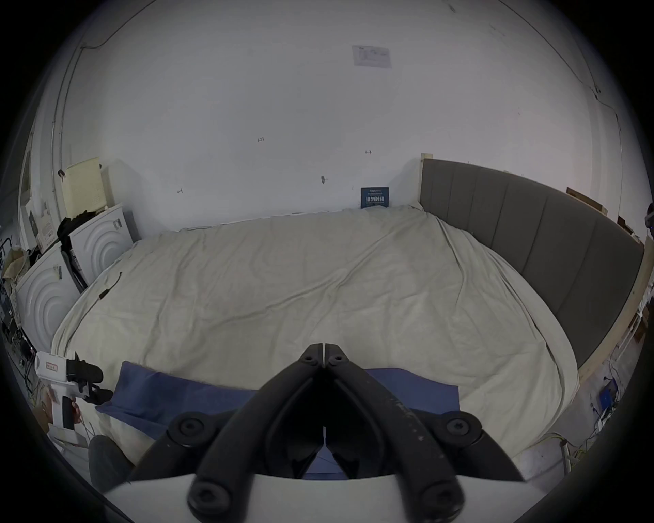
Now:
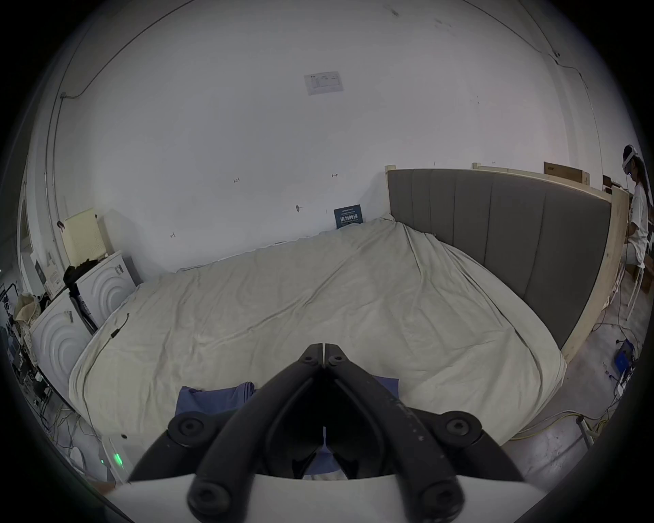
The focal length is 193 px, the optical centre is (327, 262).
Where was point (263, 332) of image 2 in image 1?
[286, 313]
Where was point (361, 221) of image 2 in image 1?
[387, 204]
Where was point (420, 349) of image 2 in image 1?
[467, 352]
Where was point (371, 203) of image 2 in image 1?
[400, 188]
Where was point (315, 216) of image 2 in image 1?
[340, 191]
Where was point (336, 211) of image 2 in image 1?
[363, 190]
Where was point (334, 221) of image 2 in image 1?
[359, 199]
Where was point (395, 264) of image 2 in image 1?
[434, 256]
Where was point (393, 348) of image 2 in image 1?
[441, 349]
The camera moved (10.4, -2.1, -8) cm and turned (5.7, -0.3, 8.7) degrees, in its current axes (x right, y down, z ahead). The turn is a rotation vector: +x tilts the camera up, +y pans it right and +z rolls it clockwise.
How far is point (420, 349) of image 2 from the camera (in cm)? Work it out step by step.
Match in image 1: (467, 352)
Lens distortion: too large to triangulate
Depth by eye ≈ 34.1 cm
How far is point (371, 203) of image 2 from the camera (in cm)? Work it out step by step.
Match in image 1: (400, 188)
Lens distortion: too large to triangulate
Depth by eye ≈ 121.4 cm
